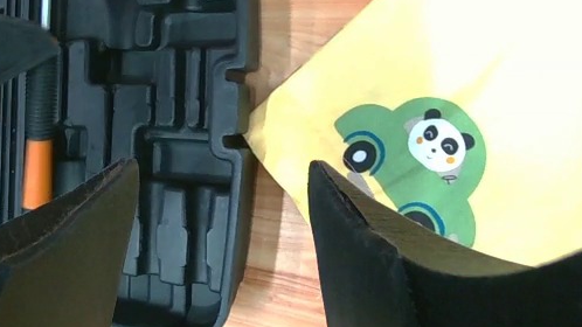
- Moving the open tool case at (164, 70) which way, right or left, would make it more off-centre in the picture?
A. left
B. right
- A
- If you ran np.flipud on the photo, which side would the open tool case at (164, 70) appear on, right or left?
A. right
B. left
- B
- Would the yellow board at (478, 47) sit on the right once the photo is rotated through 180 degrees?
A. yes
B. no
- B
